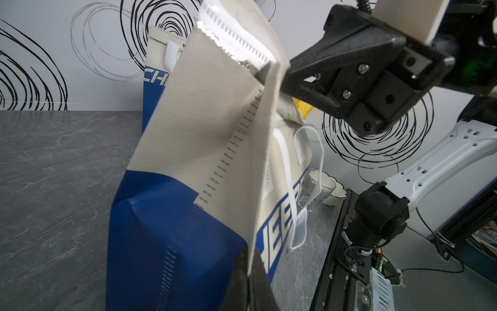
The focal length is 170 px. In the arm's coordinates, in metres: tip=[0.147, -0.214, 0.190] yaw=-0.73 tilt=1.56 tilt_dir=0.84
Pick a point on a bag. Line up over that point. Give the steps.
Bag: pixel (220, 162)
Where the gripper would land: below the image
Offset right in the image ~ -0.029 m
Offset up in the image ~ 0.019 m
Image right, in the arm's axes = (cos(yaw), sin(yaw)) = (cos(-0.73), sin(-0.73)) = (0.745, -0.667)
Image up, in the arm's axes = (-sin(yaw), cos(yaw)) = (0.667, 0.745)
Move = offset right * image right + offset up * image up = -0.029 * (0.745, -0.667) + 0.019 * (0.667, 0.745) = (-0.009, 0.033) m
New position = tip + move = (0.147, -0.214) + (-0.009, 0.033) = (0.138, -0.181) m
Length of the move = sqrt((-0.009)**2 + 0.033**2) = 0.034 m
Lined up to begin with (within 0.02 m)? 0.034 >= 0.02, so no
